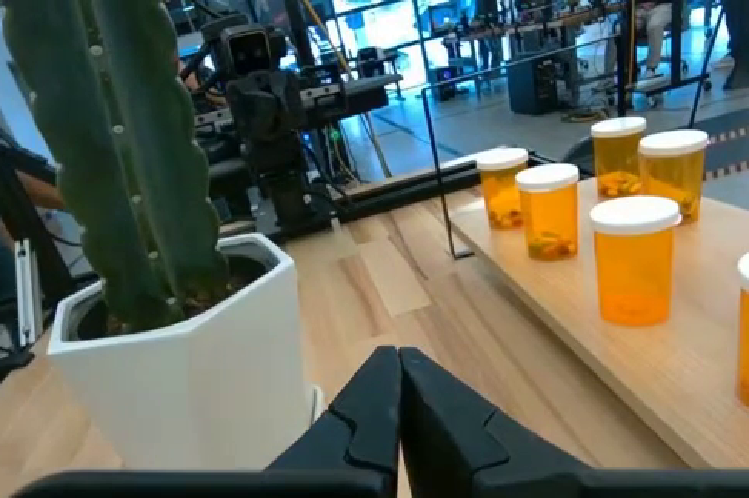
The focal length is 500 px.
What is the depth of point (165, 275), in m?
0.25
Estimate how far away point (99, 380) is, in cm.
24.1
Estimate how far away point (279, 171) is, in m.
0.69
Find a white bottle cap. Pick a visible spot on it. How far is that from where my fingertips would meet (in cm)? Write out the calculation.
Where the fingertips would meet: at (403, 365), depth ≈ 10.9 cm
White bottle cap: at (548, 177), depth ≈ 36.8 cm
Ahead = object depth - fingertip depth = 36.8 - 10.9 = 25.9 cm
Right of the fingertips ≈ 13.2 cm
Down from the fingertips ≈ -9.4 cm
Total distance = √(ahead² + right² + down²) = √(25.9² + 13.2² + (-9.4)²) = 30.6 cm
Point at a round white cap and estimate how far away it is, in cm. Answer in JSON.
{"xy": [674, 143], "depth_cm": 37.0}
